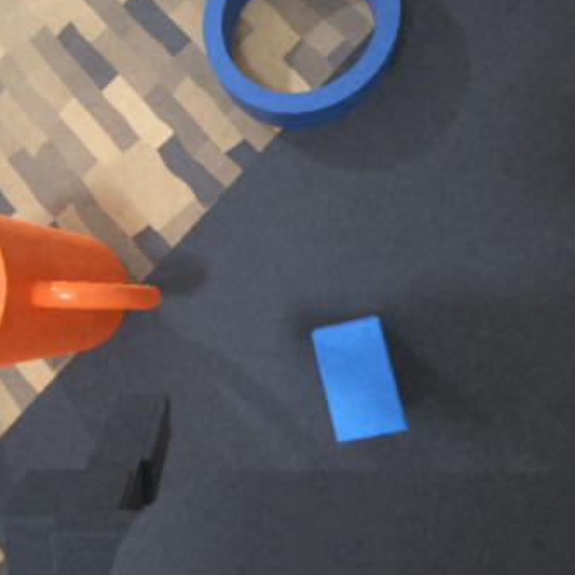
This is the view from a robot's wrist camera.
(1) Which one is more distant from the lens: pixel (119, 184) or the block near (359, 380)?
Solution: pixel (119, 184)
(2) Pixel (261, 330) — depth, in cm? Roughly is fine. Number only.
Solution: 27
(3) Along the viewing direction, how far away is pixel (158, 177), in cm? Roughly is fine. Number only.
Solution: 28
(4) How far apart, point to point, are pixel (158, 177) and the block near (359, 380), in cm? Roughly is fine. Number only.
Solution: 15
(5) please estimate depth for pixel (517, 251)
[cm] Roughly is fine. Number only.
Solution: 26
(6) What distance is pixel (498, 452) from the camera at, in cm? Roughly is fine. Number only.
Solution: 26
